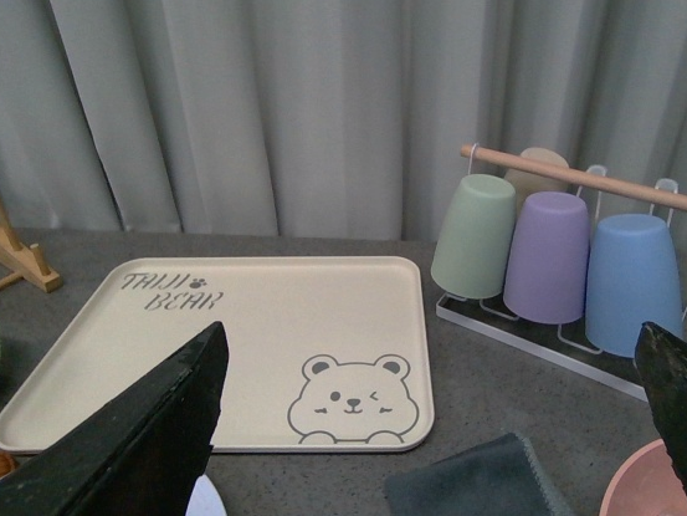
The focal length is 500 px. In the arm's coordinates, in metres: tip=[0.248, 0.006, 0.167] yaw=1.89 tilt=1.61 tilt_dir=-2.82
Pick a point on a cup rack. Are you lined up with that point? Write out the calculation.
Cup rack: at (603, 183)
Spot straight below the gripper: below the picture
Offset right in the picture ≈ 0.184 m
Offset up in the picture ≈ 0.329 m
Picture right, in the arm's axes = (cos(yaw), sin(yaw)) = (cos(1.89), sin(1.89)) = (-0.314, 0.949)
Picture up, in the arm's axes = (-sin(yaw), cos(yaw)) = (-0.949, -0.314)
Move = offset right × picture right + offset up × picture up = 0.184 × (-0.314, 0.949) + 0.329 × (-0.949, -0.314) = (-0.370, 0.071) m
Target = tip + move = (0.248, 0.006) + (-0.370, 0.071) = (-0.122, 0.077) m
Distance to move = √((-0.370)² + 0.071²) = 0.377 m
Lined up (within 0.02 m)? 0.377 ≥ 0.02, so no
